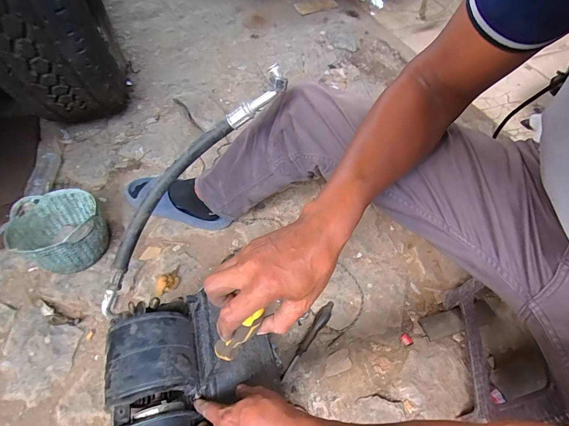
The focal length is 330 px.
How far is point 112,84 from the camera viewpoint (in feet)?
2.88

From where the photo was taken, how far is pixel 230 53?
4.442ft

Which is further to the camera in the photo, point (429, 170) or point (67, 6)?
point (67, 6)

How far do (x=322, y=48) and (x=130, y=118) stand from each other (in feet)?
2.63

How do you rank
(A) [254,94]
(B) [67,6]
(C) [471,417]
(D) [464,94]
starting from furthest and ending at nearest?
1. (A) [254,94]
2. (B) [67,6]
3. (C) [471,417]
4. (D) [464,94]

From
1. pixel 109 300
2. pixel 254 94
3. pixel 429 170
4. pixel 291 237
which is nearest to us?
pixel 291 237

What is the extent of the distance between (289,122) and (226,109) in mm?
685

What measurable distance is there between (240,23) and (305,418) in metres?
1.61

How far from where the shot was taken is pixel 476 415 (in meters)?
0.57

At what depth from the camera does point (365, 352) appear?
69.2cm

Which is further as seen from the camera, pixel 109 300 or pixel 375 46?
pixel 375 46

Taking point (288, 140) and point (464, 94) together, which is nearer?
point (464, 94)

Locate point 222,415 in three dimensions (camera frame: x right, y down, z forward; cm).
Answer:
(-7.6, 25.1, 40.3)

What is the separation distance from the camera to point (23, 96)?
0.77m

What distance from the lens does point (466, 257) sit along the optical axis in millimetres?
420

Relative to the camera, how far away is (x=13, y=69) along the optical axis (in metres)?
0.69

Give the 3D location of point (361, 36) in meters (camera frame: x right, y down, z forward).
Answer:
(0.330, -0.755, 1.394)

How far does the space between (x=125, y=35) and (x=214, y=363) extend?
143.9cm

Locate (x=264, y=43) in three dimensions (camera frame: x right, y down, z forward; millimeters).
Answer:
(-85, -708, 1364)

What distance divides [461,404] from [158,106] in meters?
1.20

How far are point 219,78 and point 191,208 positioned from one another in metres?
0.66

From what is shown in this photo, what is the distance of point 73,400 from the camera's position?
0.64 metres

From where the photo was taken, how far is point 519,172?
0.40 metres
